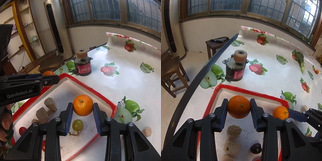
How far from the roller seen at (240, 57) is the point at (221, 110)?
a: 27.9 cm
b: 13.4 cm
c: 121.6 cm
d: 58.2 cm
b
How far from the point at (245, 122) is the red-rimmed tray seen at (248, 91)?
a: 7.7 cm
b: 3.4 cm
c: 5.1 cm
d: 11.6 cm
a
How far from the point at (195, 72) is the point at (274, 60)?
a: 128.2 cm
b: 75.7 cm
a
